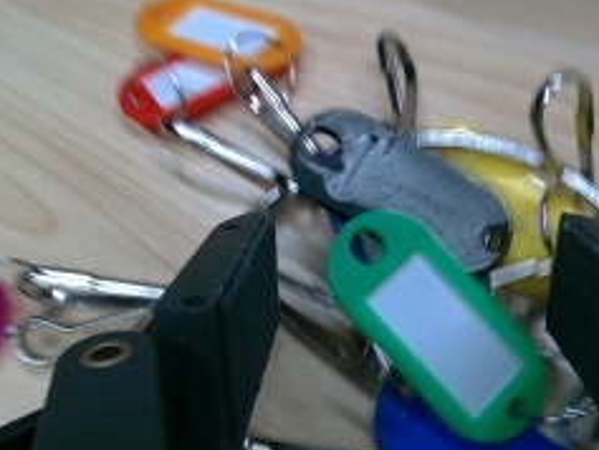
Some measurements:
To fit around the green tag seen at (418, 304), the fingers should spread 0.020 m.
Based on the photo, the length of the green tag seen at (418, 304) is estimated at 0.047 m.
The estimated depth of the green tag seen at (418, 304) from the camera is 0.097 m.
